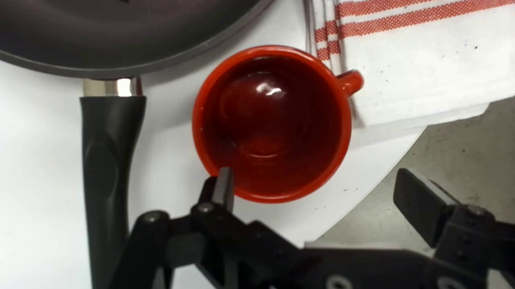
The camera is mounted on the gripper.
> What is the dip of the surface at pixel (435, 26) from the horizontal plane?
About 4°
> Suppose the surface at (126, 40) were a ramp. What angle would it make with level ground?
About 42°
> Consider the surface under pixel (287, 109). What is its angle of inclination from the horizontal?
About 8°
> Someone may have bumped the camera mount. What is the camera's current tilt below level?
About 79°
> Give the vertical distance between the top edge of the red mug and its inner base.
About 74 millimetres
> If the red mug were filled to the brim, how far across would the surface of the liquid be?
About 83 millimetres
